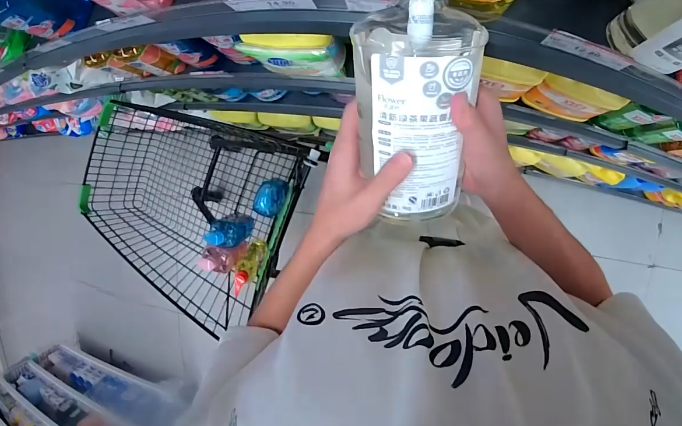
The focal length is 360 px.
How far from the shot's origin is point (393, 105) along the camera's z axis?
0.248 m

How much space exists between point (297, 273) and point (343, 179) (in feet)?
0.363

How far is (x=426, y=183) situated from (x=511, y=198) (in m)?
0.086

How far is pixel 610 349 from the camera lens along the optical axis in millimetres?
188

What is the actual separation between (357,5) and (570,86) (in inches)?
13.75

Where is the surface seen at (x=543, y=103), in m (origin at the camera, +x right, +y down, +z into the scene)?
(0.346, -0.202, 0.537)

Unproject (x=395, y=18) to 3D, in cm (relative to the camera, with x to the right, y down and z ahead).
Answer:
(3.4, -14.4, 23.3)

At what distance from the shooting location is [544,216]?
0.315m

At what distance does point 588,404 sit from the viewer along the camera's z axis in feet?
0.488

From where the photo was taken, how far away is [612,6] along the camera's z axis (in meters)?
0.285

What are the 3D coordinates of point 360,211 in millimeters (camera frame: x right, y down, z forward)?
(17, -1, 304)

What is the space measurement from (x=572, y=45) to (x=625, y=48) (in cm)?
7.7

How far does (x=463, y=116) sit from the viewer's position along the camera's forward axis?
0.781 ft

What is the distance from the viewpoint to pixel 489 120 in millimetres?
272

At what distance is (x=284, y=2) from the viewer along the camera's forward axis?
13.16 inches

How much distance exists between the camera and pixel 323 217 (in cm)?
32.8

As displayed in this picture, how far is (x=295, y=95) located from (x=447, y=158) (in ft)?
2.532
